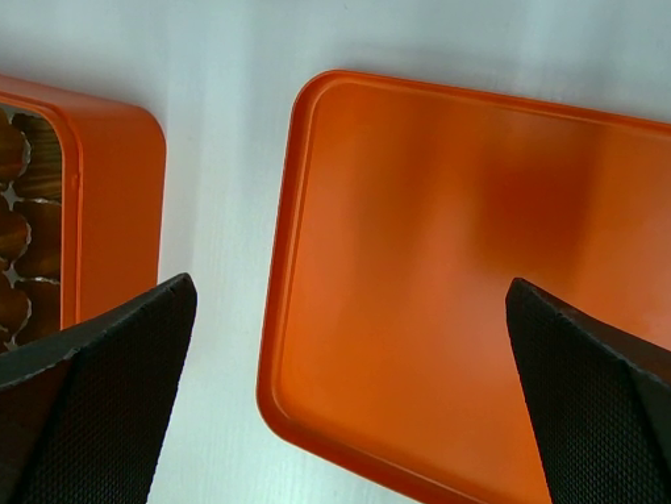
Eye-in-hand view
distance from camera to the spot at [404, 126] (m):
0.215
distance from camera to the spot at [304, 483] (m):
0.284
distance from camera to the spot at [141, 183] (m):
0.265
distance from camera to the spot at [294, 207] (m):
0.246
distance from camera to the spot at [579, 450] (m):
0.102
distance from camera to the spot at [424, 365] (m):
0.237
